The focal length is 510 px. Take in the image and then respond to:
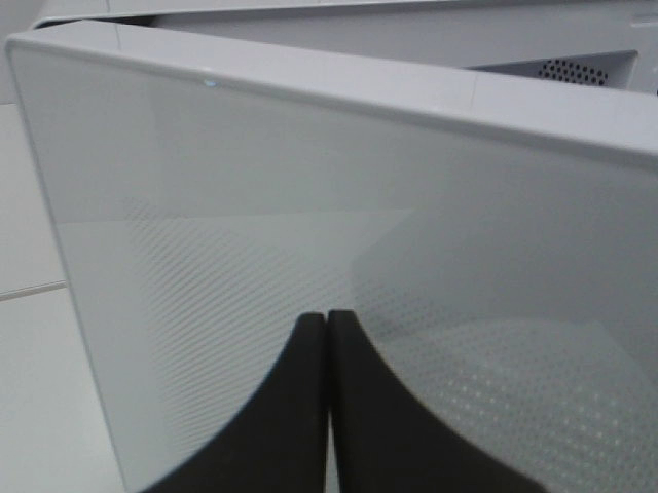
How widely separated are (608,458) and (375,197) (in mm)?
69

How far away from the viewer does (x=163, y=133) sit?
0.13 metres

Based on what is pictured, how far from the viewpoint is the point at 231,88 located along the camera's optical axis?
0.11 metres

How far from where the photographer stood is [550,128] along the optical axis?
84 millimetres

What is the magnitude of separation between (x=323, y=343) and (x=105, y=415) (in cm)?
15.9

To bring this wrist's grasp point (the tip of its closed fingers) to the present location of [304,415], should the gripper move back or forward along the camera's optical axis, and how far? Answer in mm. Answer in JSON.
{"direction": "back", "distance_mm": 44}

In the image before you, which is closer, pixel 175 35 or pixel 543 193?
pixel 543 193

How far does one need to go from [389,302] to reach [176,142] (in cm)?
6.6

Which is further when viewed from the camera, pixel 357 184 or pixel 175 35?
pixel 175 35

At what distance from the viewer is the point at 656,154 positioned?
0.253 ft

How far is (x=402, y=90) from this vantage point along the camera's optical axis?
0.10 meters

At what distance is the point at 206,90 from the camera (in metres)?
0.12

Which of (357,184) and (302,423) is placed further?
(357,184)

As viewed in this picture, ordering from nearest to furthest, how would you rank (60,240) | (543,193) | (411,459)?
1. (411,459)
2. (543,193)
3. (60,240)

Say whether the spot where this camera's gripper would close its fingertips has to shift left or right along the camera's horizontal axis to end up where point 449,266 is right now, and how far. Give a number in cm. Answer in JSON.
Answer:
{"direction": "right", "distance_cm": 2.5}

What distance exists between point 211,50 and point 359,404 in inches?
3.62

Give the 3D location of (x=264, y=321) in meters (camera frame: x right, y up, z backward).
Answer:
(-0.017, -0.027, -0.138)

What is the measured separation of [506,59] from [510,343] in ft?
0.57

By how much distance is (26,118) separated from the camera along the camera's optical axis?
15.4 centimetres

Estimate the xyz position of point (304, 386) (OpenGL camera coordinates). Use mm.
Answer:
(-4, -27, -86)

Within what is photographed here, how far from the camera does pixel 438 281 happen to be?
105 mm

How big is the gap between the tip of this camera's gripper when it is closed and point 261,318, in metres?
0.03

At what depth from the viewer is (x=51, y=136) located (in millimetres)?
151

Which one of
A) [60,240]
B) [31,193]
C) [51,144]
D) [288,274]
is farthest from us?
[31,193]

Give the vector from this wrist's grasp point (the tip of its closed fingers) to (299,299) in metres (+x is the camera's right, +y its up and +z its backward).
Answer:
(-0.007, 0.013, -0.007)

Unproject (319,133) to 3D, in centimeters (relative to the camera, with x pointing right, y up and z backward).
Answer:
(-0.2, 1.9, -10.5)

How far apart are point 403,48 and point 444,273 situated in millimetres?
135
